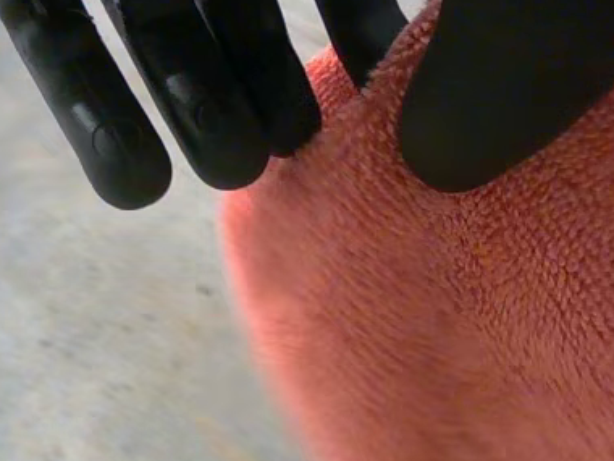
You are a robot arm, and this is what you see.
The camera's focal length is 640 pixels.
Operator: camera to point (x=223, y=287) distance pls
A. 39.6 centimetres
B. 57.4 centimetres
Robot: B
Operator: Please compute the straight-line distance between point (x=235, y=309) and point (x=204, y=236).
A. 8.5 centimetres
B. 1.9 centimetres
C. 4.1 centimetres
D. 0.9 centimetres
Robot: A
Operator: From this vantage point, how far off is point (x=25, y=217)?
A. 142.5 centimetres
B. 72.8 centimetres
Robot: B
